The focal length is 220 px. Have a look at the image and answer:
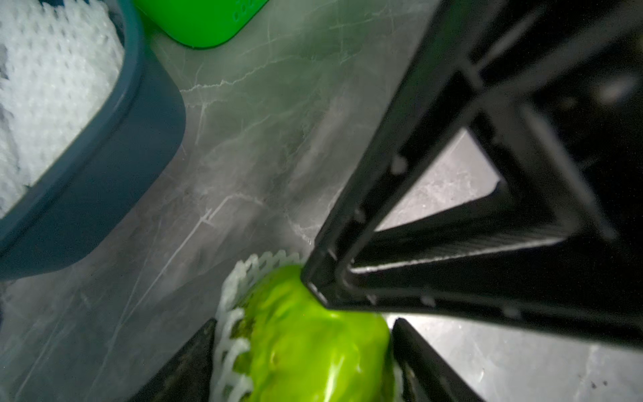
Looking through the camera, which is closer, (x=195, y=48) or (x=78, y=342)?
(x=78, y=342)

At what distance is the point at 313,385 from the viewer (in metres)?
0.068

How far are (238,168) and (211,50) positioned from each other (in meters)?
0.091

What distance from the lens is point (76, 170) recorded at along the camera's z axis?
9.4cm

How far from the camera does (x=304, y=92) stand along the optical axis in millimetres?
166

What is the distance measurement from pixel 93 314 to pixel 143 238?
52mm

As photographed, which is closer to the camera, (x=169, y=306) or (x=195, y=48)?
(x=169, y=306)

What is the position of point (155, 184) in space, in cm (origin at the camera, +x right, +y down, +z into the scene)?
(-10.7, -1.2, 15.5)

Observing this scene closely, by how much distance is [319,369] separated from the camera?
70 millimetres

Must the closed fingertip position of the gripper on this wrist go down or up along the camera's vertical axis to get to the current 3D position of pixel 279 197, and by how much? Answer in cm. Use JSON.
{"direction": "up", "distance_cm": 5.4}

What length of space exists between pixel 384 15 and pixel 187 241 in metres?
0.215

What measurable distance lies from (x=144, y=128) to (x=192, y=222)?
2.36 inches

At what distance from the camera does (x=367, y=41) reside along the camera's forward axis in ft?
0.567

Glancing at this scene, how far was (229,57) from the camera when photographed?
17.0 cm

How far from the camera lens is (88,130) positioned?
9.0cm

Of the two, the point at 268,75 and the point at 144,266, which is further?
the point at 268,75

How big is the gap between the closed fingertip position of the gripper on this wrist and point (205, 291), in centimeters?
8.3

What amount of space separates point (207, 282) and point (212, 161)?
0.249ft

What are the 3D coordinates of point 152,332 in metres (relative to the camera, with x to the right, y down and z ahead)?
(-0.099, 0.076, 0.140)

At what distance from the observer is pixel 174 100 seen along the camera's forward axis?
137mm

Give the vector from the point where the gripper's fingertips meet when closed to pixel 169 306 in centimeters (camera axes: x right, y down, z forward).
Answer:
(-8.9, 1.1, 4.7)

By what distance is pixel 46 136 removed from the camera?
12.9 centimetres

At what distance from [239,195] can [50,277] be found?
5.14 inches

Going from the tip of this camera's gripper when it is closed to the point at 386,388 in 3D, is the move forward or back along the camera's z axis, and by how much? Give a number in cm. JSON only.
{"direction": "back", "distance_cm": 1.7}

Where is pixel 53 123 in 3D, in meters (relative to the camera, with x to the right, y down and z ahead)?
(-0.150, -0.043, 0.131)
